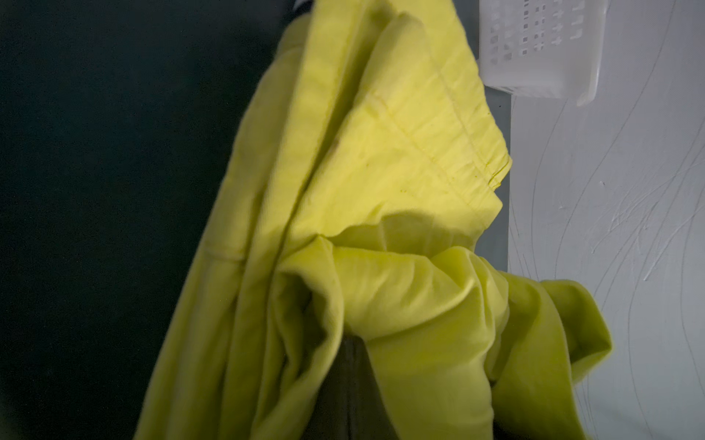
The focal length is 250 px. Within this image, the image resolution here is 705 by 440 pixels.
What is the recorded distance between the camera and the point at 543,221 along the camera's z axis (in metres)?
0.57

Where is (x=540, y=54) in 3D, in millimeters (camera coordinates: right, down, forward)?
(187, -146, 240)

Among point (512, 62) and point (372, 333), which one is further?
point (512, 62)

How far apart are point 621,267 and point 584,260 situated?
0.06 meters

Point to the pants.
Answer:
(381, 152)

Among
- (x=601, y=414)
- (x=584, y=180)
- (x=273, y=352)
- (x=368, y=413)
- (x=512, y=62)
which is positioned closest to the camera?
(x=368, y=413)

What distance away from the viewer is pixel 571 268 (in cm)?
56.9

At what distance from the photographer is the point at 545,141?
534 mm

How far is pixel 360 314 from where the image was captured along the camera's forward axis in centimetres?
10.3

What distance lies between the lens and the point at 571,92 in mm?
238

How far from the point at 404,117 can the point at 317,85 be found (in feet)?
0.11

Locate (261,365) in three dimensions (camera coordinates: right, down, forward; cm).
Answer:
(-3.2, 5.1, 8.9)

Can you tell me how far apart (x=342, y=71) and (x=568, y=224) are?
0.69 meters

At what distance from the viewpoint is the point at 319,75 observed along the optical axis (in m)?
0.07

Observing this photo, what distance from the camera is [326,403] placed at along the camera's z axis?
2.55 inches

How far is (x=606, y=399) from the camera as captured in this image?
0.61 m

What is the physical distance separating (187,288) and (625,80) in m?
0.70

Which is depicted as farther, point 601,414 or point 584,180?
point 601,414
